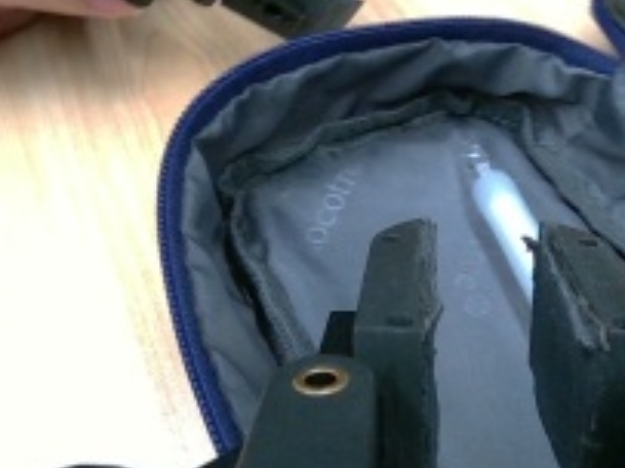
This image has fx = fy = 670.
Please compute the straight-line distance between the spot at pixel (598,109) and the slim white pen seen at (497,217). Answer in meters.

I get 0.042 m.

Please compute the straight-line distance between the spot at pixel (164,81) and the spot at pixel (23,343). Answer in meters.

I get 0.098 m.

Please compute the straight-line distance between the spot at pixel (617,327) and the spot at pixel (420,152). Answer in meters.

I get 0.128 m.

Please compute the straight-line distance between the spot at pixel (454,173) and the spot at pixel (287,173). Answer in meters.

I get 0.046 m.

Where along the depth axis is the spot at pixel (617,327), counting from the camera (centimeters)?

Close to 6.8 cm.

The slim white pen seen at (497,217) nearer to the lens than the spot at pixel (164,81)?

yes

